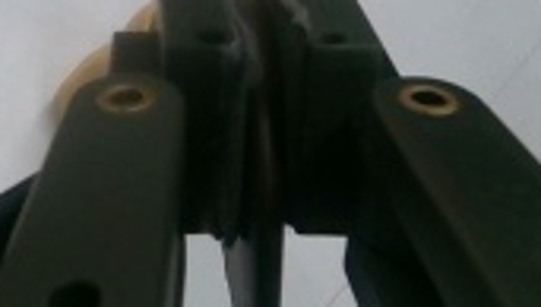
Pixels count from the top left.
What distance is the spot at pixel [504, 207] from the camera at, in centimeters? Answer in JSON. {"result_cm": 6.8}
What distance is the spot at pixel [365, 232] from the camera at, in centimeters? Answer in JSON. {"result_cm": 9.0}
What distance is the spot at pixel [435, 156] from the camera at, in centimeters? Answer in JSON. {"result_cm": 7.4}
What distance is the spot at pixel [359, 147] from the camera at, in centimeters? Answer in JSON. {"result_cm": 8.9}
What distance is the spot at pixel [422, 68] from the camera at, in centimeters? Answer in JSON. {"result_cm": 45.0}
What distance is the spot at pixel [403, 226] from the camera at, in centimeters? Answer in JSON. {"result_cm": 7.5}
